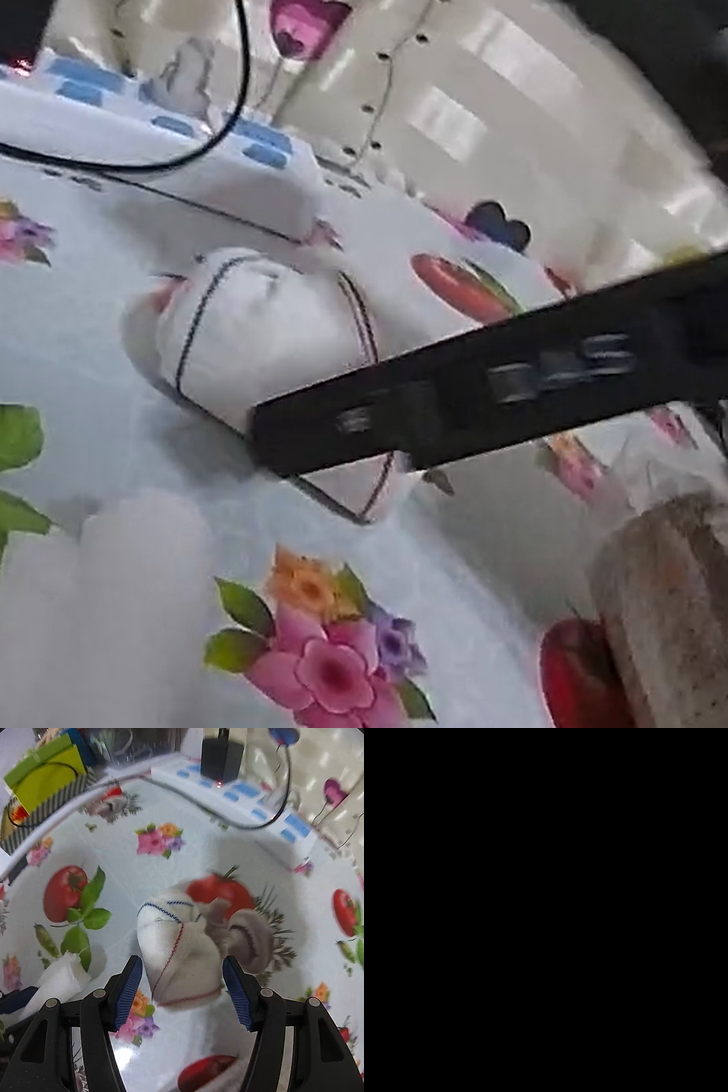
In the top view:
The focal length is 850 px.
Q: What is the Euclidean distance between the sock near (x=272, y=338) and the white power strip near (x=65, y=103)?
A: 18.3 centimeters
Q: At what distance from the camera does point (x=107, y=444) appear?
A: 20.1 centimeters
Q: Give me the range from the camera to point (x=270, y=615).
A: 18.3 centimeters
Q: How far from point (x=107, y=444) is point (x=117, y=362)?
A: 3.7 centimeters
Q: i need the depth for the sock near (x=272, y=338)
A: 20.4 centimeters
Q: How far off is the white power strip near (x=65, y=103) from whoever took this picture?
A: 32.3 centimeters
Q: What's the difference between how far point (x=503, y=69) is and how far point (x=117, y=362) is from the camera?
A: 23.9 centimeters
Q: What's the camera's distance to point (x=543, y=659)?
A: 22.7 centimeters
